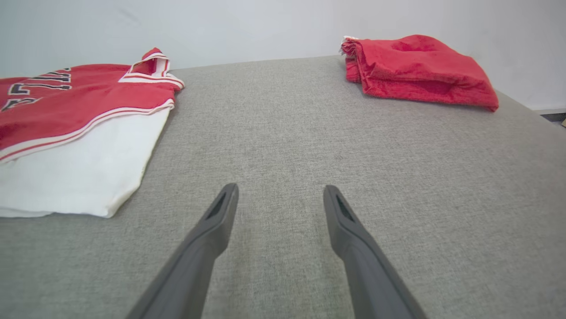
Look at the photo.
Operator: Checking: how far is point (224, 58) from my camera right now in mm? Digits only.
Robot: 541
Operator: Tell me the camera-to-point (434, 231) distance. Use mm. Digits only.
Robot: 134
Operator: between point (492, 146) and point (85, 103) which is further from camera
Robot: point (85, 103)
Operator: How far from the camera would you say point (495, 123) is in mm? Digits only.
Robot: 208
